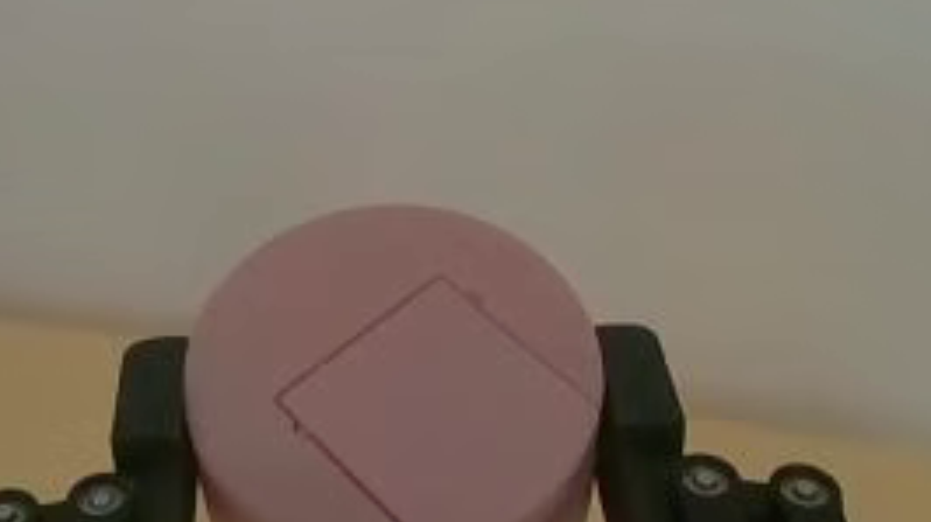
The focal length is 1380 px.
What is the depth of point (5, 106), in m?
0.32
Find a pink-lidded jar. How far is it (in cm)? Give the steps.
Pixel: (386, 394)
Edges: (196, 449), (595, 423)
Size in the image = √((595 − 196)² + (449 − 423)²) = 400 px
Actual size ≈ 4.6 cm
Distance = focal length × actual size ÷ size in the image = 1380 × 4.6 ÷ 400 = 15.9 cm
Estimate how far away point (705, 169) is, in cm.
29.2
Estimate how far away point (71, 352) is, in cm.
32.9
